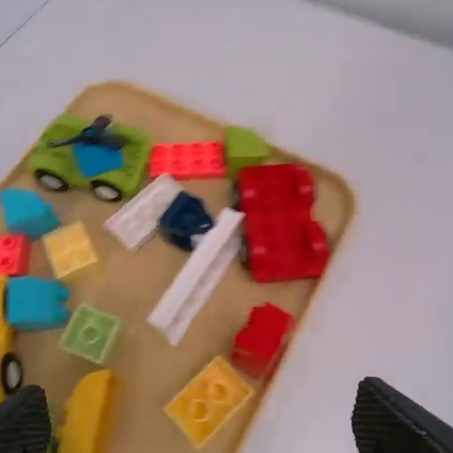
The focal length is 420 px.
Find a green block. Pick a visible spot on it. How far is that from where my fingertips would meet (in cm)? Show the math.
Where the fingertips would meet: at (201, 404), depth ~ 9.5 cm
Green block: at (92, 334), depth ~ 28.7 cm
Forward = object depth - fingertip depth = 28.7 - 9.5 = 19.2 cm
Right of the fingertips ~ -7.4 cm
Down from the fingertips ~ 2.2 cm
Straight-line distance = sqrt(forward**2 + right**2 + down**2) = sqrt(19.2**2 + (-7.4)**2 + 2.2**2) = 20.7 cm
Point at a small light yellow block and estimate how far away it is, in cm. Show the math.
Location: (69, 250)
Edges: (48, 258), (91, 240)
Size in the image = sqrt((91 - 48)**2 + (258 - 240)**2) = 47 px
Real size ~ 3.4 cm
Depth = focal length * real size / size in the image = 420 * 3.4 / 47 = 30.4 cm
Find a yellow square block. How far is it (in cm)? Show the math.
Location: (211, 401)
Edges: (181, 428), (237, 372)
Size in the image = sqrt((237 - 181)**2 + (428 - 372)**2) = 79 px
Real size ~ 4.9 cm
Depth = focal length * real size / size in the image = 420 * 4.9 / 79 = 26.1 cm
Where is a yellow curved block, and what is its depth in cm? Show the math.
Location: (89, 423)
Edges: (64, 421), (109, 430)
Size in the image = sqrt((109 - 64)**2 + (430 - 421)**2) = 46 px
Real size ~ 3.0 cm
Depth = focal length * real size / size in the image = 420 * 3.0 / 46 = 27.4 cm
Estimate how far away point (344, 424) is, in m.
0.275
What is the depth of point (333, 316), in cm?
30.4
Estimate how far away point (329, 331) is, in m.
0.300
